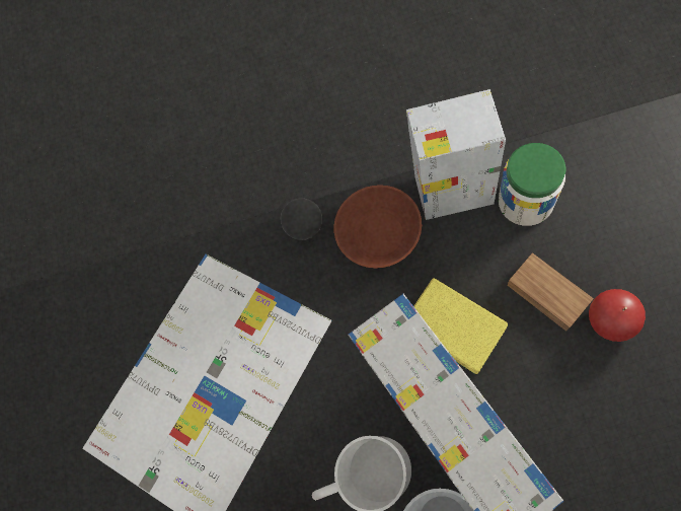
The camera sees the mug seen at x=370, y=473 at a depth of 0.679 m.
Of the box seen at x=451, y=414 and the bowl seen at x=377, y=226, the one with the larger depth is the bowl.
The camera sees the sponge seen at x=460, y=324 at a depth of 0.685 m.
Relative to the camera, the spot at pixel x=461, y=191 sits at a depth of 0.701 m.
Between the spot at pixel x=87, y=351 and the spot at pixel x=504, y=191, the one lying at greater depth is the spot at pixel x=87, y=351.
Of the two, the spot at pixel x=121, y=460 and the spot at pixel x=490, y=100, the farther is the spot at pixel x=121, y=460.
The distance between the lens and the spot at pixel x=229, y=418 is 0.736 m.
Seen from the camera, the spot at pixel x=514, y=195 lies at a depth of 0.672 m.
